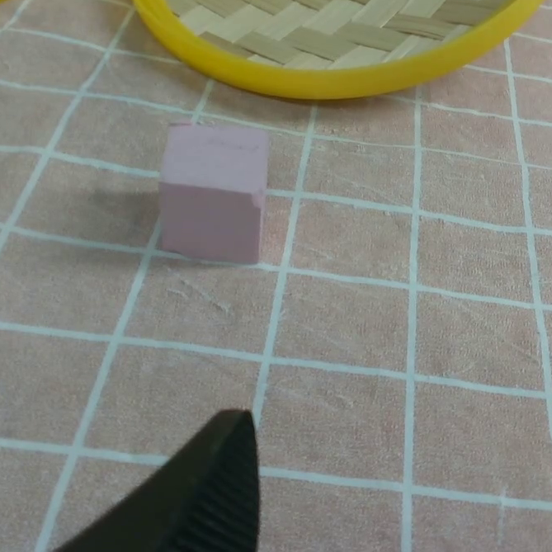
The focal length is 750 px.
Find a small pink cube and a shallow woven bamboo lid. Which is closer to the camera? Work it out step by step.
Small pink cube: at (213, 169), depth ≈ 25.3 cm
Shallow woven bamboo lid: at (297, 12), depth ≈ 37.2 cm
Compare the depths: 25.3 < 37.2
Closer to the camera: small pink cube
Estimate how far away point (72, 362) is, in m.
0.236
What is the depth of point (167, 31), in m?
0.346
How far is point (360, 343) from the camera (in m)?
0.257
